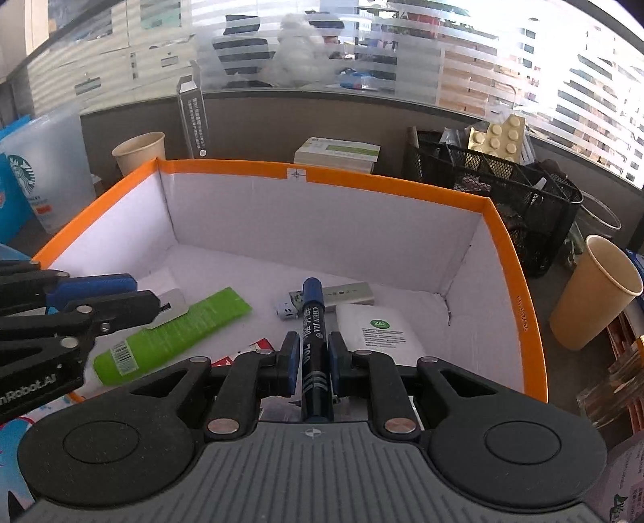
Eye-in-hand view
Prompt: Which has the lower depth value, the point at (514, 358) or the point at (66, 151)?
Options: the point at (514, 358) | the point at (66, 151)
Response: the point at (514, 358)

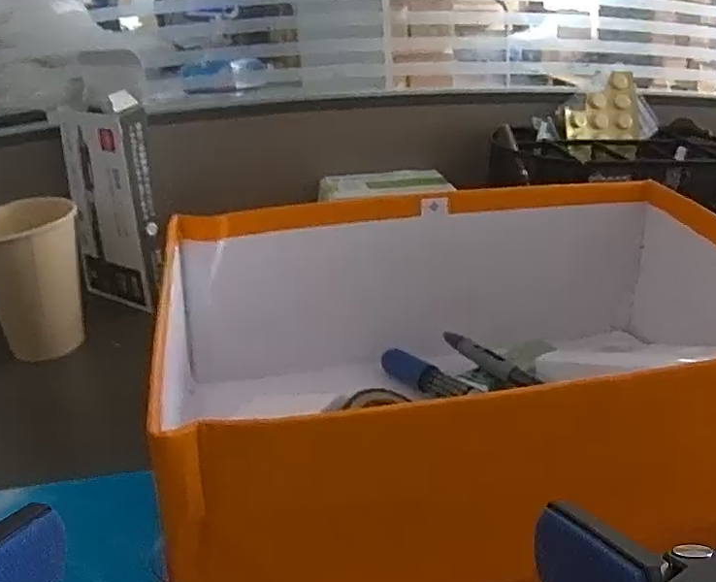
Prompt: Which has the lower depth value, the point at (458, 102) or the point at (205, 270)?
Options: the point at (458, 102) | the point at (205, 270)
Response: the point at (205, 270)

